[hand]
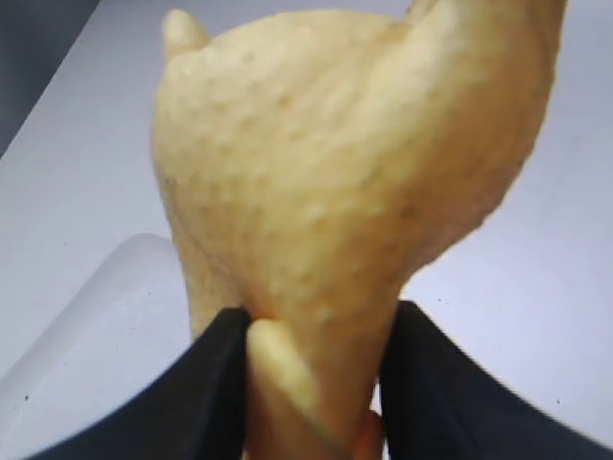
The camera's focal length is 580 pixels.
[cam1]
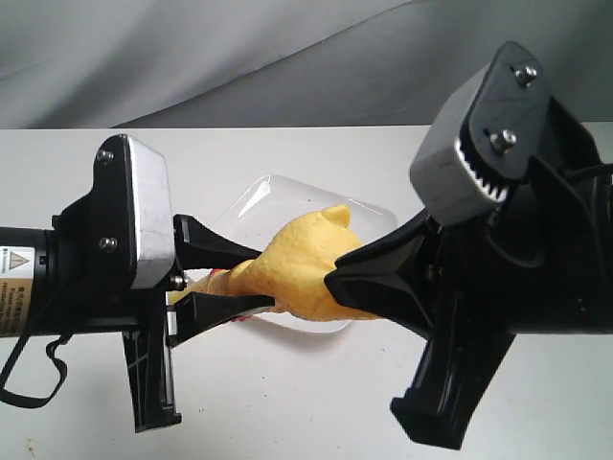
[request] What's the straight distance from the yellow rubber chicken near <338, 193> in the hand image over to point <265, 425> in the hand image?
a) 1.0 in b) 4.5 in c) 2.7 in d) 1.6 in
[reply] d)
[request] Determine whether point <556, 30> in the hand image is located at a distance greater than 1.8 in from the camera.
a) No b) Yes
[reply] b)
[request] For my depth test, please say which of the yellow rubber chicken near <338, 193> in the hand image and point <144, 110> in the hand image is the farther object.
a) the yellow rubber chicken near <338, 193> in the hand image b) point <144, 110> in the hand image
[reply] b)
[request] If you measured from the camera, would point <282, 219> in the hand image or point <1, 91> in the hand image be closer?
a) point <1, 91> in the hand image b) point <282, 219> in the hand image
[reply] b)
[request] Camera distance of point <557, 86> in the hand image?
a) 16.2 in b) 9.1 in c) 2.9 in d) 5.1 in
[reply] a)
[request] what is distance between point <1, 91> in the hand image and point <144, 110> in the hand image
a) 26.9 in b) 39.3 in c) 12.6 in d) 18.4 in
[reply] c)
